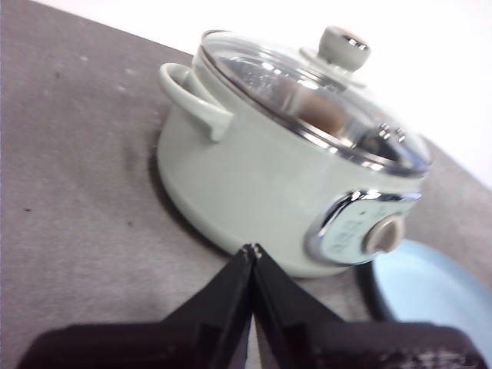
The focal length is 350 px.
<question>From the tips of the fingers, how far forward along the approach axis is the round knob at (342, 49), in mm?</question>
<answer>201 millimetres.</answer>
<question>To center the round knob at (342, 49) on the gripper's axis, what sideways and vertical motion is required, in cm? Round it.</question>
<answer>Right 8 centimetres and up 8 centimetres.</answer>
